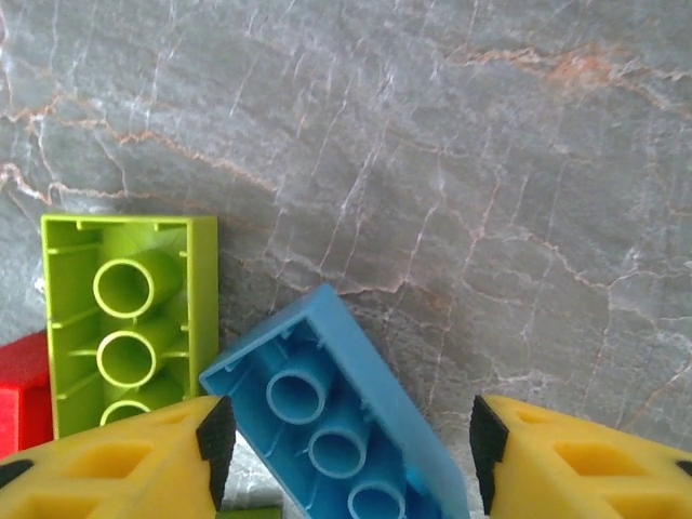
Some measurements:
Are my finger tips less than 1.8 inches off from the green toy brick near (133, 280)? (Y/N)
N
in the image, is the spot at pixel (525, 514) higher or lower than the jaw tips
lower
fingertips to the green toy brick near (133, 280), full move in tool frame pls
left: 2.1 inches / up: 0.9 inches / forward: 0.8 inches
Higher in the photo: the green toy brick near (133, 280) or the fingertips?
the green toy brick near (133, 280)
